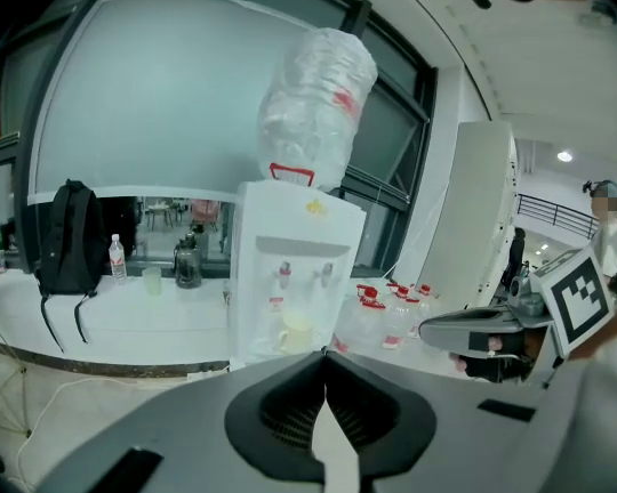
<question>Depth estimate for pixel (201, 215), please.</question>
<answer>Estimated at 37.5 inches.</answer>
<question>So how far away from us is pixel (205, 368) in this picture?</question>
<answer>Approximately 24.2 inches.</answer>
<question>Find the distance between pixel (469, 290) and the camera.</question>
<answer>Somewhere near 33.6 inches.</answer>
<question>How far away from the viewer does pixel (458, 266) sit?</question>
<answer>The depth is 36.9 inches.</answer>
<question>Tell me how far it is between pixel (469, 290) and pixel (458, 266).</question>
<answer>Looks like 7.1 inches.</answer>
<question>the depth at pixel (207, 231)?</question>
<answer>I'd estimate 38.8 inches.</answer>
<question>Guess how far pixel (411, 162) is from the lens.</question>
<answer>It's 50.3 inches away.</answer>
